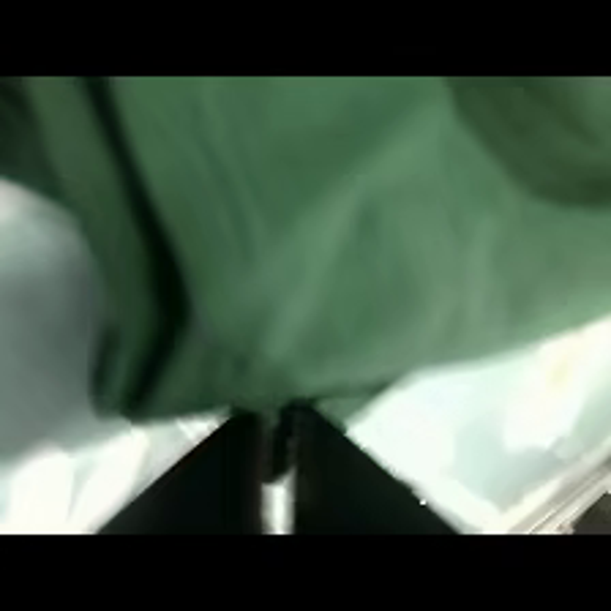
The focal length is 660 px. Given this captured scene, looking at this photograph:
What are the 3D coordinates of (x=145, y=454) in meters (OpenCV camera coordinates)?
(-0.030, 0.030, 0.143)

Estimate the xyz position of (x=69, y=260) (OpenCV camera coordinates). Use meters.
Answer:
(-0.034, -0.009, 0.104)

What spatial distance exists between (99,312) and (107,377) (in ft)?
0.04

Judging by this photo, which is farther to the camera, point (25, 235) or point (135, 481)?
point (135, 481)

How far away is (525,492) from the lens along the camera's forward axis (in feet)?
1.26

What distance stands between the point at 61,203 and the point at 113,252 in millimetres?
13

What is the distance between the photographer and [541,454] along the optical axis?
36.0 cm

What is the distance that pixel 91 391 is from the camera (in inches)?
4.81

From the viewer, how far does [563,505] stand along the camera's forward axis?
1.574 ft

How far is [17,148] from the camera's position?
9.0 cm

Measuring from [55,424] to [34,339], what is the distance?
2.1 cm

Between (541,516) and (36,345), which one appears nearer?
(36,345)

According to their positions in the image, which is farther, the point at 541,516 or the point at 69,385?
the point at 541,516

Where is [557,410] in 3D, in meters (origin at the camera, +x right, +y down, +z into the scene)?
(0.139, 0.048, 0.333)

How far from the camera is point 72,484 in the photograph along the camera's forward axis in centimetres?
13.3

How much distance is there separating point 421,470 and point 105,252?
0.19 m

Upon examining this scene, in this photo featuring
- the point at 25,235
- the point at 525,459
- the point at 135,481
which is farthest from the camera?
the point at 525,459

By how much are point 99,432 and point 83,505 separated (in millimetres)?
21

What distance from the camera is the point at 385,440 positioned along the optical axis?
22.3 centimetres

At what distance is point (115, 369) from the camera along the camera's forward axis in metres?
0.12

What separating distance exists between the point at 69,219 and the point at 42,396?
0.112 feet

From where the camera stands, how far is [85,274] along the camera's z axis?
0.11 m

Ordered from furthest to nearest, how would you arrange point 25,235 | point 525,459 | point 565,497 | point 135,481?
1. point 565,497
2. point 525,459
3. point 135,481
4. point 25,235
